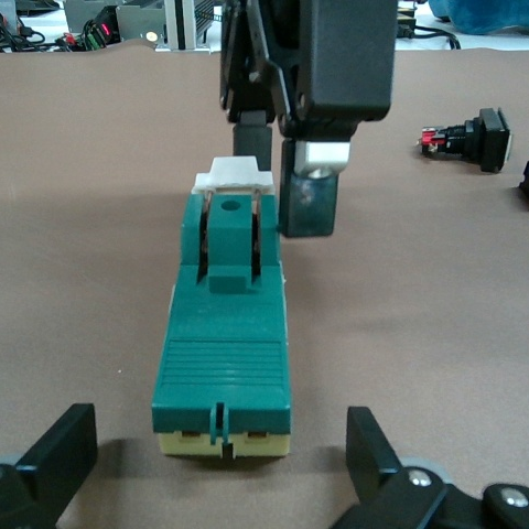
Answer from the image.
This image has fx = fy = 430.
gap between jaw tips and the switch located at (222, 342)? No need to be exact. Approximately 40 mm.
